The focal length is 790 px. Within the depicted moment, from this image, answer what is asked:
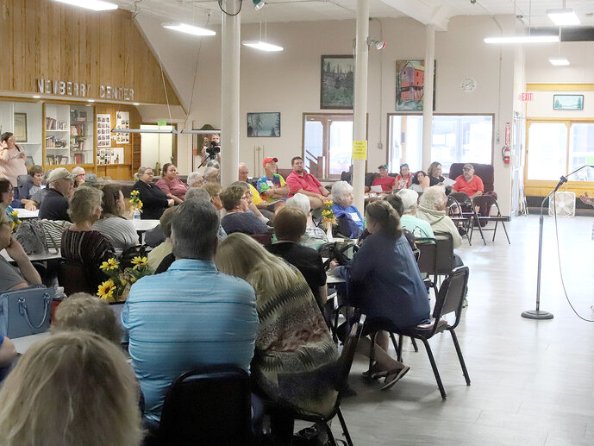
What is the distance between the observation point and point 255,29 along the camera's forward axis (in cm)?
1773

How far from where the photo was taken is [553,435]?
4320mm

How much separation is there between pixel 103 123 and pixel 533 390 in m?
12.3

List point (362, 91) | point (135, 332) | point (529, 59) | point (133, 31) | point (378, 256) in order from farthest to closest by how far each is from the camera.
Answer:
1. point (529, 59)
2. point (133, 31)
3. point (362, 91)
4. point (378, 256)
5. point (135, 332)

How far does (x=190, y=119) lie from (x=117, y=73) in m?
3.26

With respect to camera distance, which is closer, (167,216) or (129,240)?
(167,216)

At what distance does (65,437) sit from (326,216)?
17.9ft

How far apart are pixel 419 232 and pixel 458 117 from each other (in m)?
10.4

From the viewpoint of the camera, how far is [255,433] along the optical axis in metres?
3.06

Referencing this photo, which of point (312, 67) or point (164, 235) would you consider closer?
point (164, 235)

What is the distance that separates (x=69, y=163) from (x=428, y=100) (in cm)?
682

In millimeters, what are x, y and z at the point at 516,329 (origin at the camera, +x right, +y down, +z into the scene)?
(1872, 910, 6758)

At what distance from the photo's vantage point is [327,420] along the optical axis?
11.3 ft

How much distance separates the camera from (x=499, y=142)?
1606 centimetres

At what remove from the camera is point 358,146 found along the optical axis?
10.6 metres

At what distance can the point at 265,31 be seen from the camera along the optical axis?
17500 millimetres

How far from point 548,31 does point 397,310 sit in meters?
14.6

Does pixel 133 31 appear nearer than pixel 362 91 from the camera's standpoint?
No

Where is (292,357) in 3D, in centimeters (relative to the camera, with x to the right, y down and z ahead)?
(-2, 57, 334)

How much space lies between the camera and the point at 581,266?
33.5 ft

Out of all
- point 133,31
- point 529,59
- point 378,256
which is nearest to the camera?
point 378,256

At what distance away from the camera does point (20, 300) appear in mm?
3535

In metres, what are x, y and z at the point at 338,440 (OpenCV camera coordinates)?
(0.21, 1.09, 4.00)
